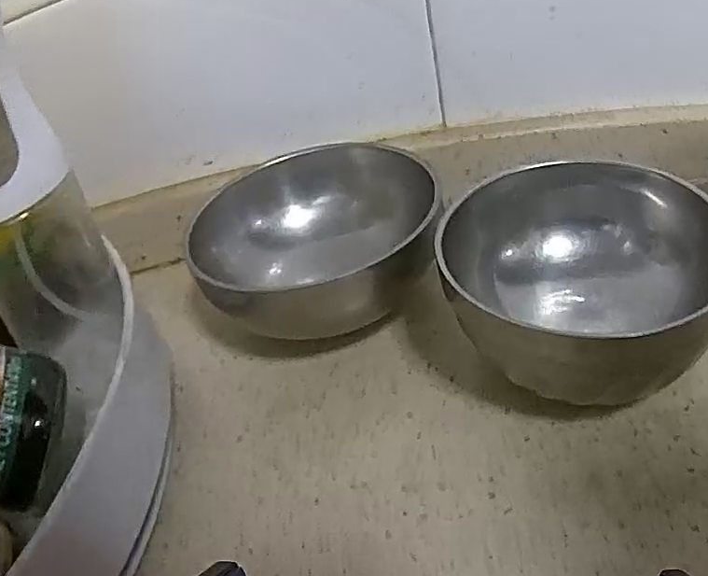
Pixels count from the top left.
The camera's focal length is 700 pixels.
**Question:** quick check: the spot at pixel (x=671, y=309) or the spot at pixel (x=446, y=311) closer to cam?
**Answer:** The spot at pixel (x=671, y=309)

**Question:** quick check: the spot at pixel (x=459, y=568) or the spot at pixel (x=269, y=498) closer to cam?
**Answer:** The spot at pixel (x=459, y=568)

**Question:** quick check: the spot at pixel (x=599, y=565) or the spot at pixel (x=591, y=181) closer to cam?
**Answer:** The spot at pixel (x=599, y=565)

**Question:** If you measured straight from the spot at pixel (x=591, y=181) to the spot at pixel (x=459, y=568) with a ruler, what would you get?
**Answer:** 0.167 m

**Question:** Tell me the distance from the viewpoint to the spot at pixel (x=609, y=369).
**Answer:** 0.216 m

